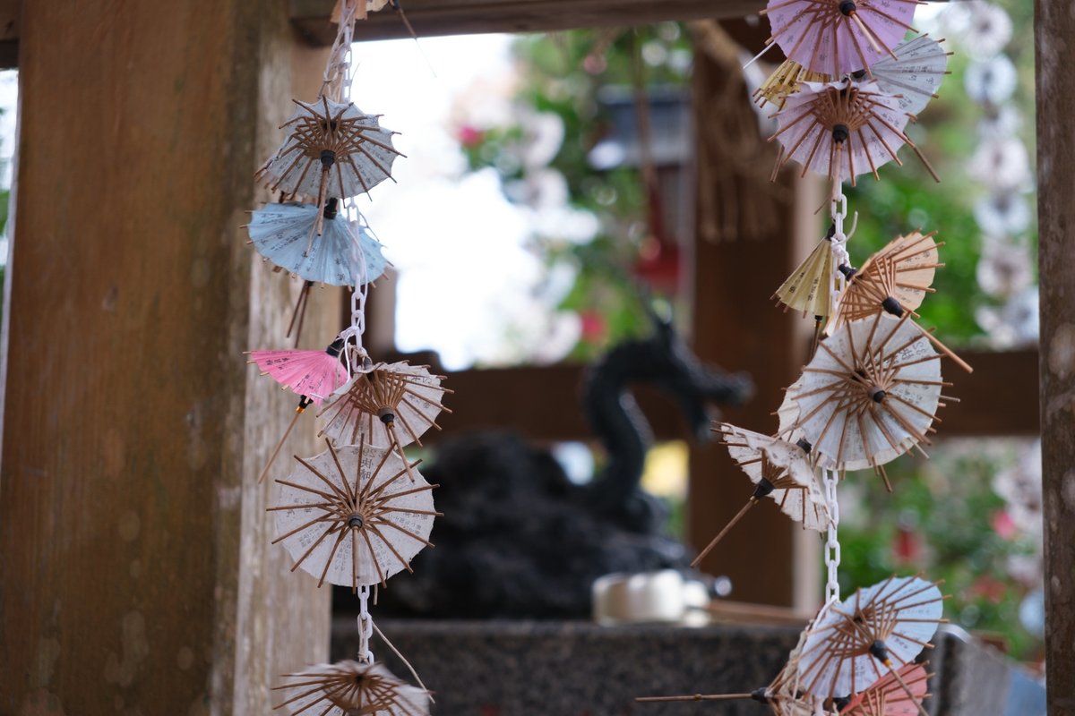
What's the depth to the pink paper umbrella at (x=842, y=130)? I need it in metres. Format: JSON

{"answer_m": 1.2}

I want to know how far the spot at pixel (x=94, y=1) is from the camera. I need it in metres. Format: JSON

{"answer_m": 1.5}

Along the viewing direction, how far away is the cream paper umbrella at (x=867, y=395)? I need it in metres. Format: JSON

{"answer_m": 1.2}

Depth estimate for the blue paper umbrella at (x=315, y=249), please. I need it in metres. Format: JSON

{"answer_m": 1.3}

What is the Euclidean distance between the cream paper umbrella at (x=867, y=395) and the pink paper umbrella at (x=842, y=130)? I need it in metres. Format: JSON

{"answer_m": 0.2}

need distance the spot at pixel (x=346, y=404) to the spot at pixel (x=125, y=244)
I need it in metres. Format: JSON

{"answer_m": 0.3}

